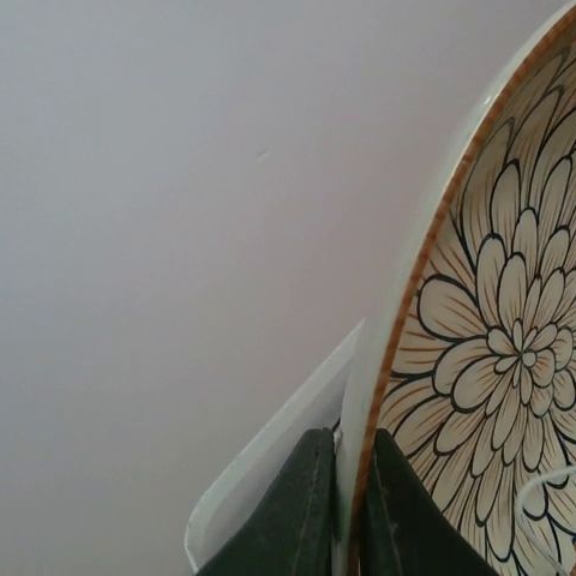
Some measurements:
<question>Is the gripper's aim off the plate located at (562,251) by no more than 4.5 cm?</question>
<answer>No.</answer>
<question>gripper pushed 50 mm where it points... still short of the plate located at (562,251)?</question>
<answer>Yes.</answer>
